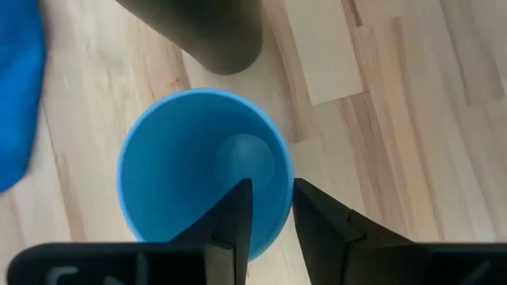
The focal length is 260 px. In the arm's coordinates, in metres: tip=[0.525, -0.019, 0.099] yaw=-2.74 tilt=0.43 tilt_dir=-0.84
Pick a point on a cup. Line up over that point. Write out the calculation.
Cup: pixel (202, 170)
Where the gripper would land: (283, 172)
Offset right in the picture ~ -0.057 m
Offset up in the picture ~ 0.004 m
Picture right, in the arm's axes = (cos(yaw), sin(yaw)) = (cos(-2.74), sin(-2.74)) = (-0.920, -0.391)
Picture up, in the arm's axes = (-sin(yaw), cos(yaw)) = (0.391, -0.920)
Move = offset right * picture right + offset up * picture up = -0.057 * (-0.920, -0.391) + 0.004 * (0.391, -0.920) = (0.054, 0.019) m
Target = tip + move = (0.525, -0.019) + (0.054, 0.019) = (0.579, 0.000) m
Length of the move = sqrt(0.054**2 + 0.019**2) = 0.057 m
Lined up to begin with (within 0.02 m)? 0.057 >= 0.02, so no
